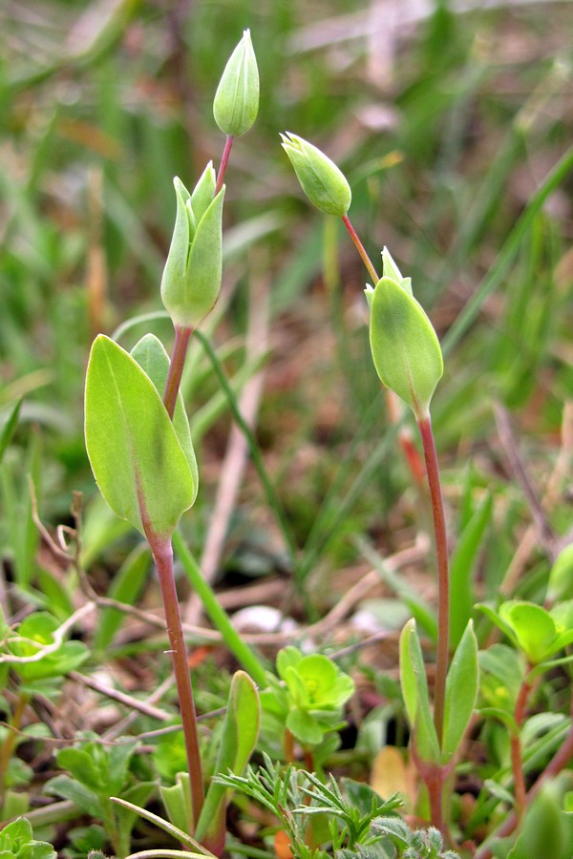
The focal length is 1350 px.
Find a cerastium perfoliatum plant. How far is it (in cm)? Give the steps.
Position in the image: (415, 387)
Opposite edges: (310, 143), (444, 830)
Span in pixels = √((444 − 310)² + (830 − 143)²) = 700 px
Physical span ≈ 9.0 cm
Depth = focal length × physical span / span in pixels = 1350 × 9.0 / 700 = 17.4 cm
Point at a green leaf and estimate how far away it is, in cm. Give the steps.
Position in the image: (135, 444)
Opposite edges: (98, 337), (165, 537)
Span in pixels = √((165 − 98)² + (537 − 337)²) = 211 px
Physical span ≈ 2.6 cm
Depth = focal length × physical span / span in pixels = 1350 × 2.6 / 211 = 16.6 cm
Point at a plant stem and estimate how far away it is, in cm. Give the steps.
Position in the image: (441, 571)
Opposite edges: (427, 416), (441, 740)
Span in pixels = √((441 − 427)² + (740 − 416)²) = 324 px
Physical span ≈ 4.2 cm
Depth = focal length × physical span / span in pixels = 1350 × 4.2 / 324 = 17.5 cm
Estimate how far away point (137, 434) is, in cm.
16.8
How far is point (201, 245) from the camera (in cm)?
16.7
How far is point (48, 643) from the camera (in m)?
0.202
